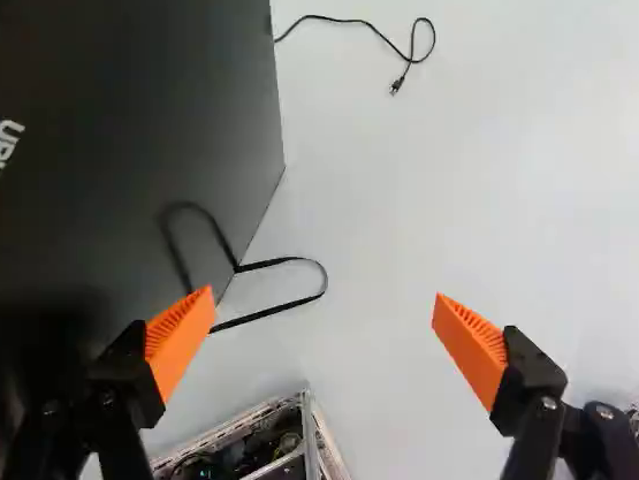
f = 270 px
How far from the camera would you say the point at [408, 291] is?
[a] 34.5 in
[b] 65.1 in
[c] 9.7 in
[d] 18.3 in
[a] 34.5 in
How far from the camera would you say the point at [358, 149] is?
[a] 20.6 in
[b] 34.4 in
[b] 34.4 in
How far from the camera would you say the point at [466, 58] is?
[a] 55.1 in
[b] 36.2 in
[b] 36.2 in
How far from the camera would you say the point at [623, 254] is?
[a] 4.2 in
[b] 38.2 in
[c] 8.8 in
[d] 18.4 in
[b] 38.2 in
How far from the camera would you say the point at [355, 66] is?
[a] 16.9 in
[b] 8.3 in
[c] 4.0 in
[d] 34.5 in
[d] 34.5 in
